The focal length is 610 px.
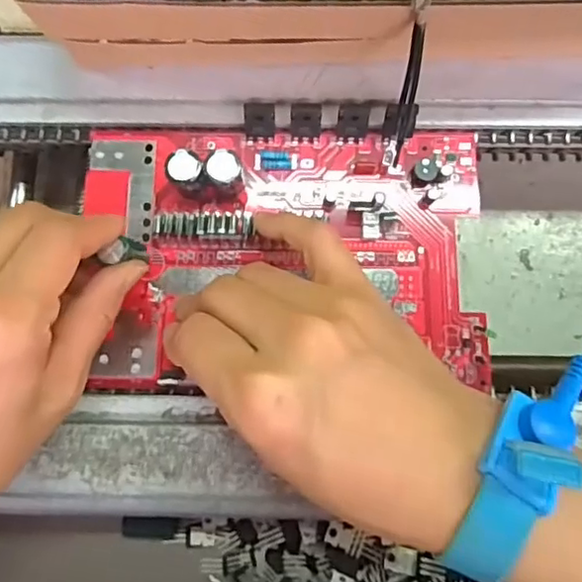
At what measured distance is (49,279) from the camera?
0.212m

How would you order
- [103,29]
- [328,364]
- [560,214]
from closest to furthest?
1. [328,364]
2. [103,29]
3. [560,214]

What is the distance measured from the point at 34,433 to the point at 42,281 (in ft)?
0.182

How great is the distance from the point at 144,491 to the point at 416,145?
210mm

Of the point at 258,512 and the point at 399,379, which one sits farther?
the point at 258,512

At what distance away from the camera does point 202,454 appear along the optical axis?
0.935 feet

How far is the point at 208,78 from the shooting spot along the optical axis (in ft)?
0.990

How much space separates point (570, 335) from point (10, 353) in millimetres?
340

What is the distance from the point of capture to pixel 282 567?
32.1cm

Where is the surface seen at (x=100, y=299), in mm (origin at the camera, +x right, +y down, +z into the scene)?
(-78, 2, 250)

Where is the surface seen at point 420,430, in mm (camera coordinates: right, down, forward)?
(44, 46, 218)

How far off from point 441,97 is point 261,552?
0.807 feet

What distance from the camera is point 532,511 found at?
0.212 metres

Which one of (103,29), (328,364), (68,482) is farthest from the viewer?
(68,482)

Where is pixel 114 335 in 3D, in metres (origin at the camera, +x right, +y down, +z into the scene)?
(-0.087, 0.020, 0.303)

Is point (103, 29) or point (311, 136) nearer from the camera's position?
point (103, 29)

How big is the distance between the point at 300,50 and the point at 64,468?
0.752 feet

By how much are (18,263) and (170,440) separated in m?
0.114

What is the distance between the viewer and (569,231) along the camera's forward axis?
1.347 ft

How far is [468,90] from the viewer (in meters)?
0.299

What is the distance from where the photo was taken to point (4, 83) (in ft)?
0.967

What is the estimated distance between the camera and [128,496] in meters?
0.283

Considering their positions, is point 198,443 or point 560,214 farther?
point 560,214
